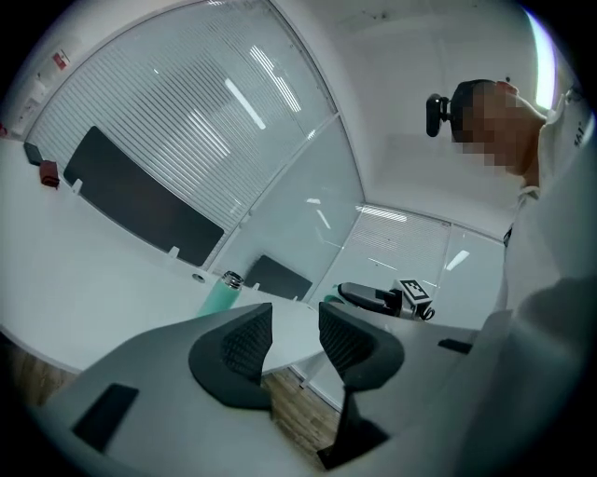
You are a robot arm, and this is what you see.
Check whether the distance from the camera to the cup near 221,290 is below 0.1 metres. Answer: nope
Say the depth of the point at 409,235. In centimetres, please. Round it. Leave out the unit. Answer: 141
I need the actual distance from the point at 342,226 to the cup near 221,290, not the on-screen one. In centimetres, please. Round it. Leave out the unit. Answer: 155
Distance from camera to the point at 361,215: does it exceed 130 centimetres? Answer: yep
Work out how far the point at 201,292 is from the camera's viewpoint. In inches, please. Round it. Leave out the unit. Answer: 19
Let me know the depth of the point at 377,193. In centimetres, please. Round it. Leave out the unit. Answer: 183
